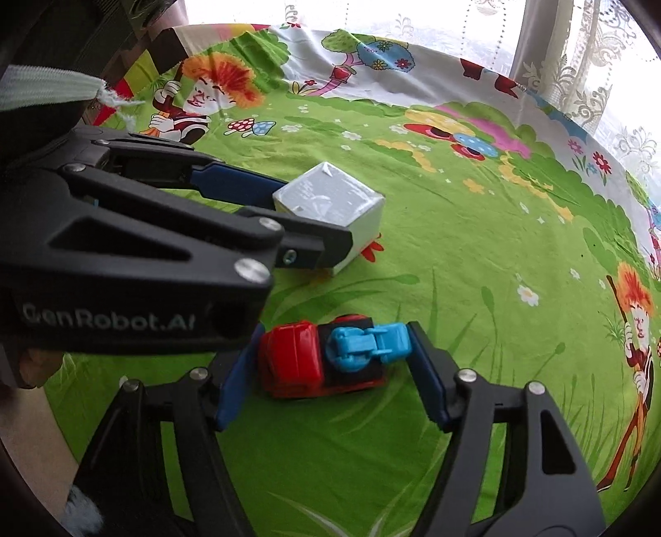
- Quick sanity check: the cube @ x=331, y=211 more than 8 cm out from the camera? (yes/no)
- Yes.
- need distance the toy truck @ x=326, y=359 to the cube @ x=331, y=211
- ~6.6 cm.
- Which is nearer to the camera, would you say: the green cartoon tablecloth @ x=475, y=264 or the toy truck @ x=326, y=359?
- The toy truck.
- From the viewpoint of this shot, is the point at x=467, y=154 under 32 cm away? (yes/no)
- Yes.
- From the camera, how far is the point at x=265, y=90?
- ~29.0 cm.
